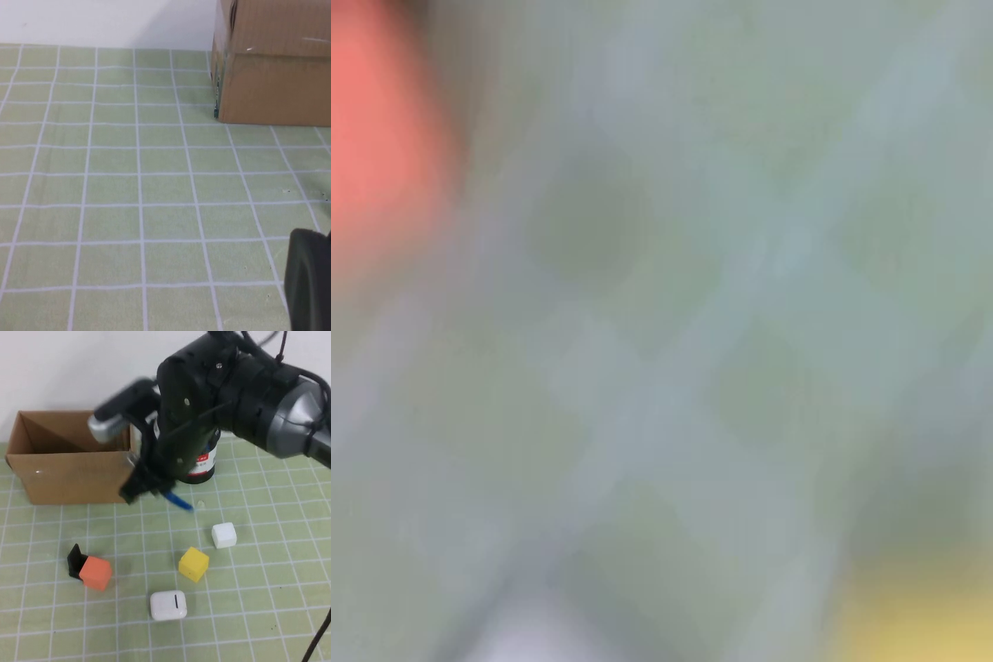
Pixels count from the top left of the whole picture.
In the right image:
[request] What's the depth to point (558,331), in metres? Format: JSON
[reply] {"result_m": 0.288}
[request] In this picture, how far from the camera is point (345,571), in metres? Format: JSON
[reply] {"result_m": 0.289}
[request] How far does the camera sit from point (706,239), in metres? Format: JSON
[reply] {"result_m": 0.289}
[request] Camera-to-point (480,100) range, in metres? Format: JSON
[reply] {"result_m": 0.282}
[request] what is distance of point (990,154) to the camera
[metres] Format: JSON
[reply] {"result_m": 0.292}
